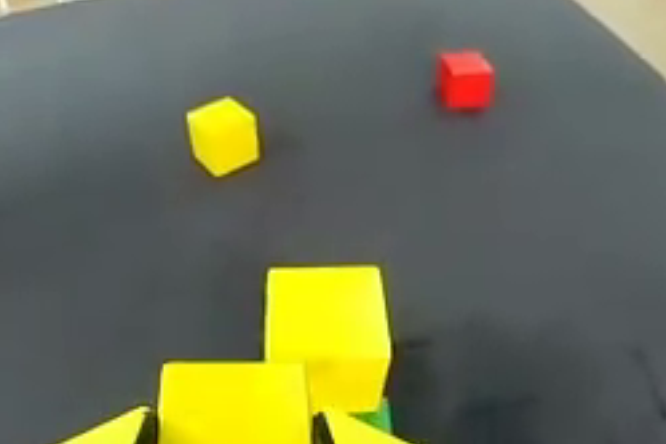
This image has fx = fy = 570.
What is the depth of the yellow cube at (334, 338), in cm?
13.9
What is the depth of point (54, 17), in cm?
57.0
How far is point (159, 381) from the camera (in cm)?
22.7
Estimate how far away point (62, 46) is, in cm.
50.6
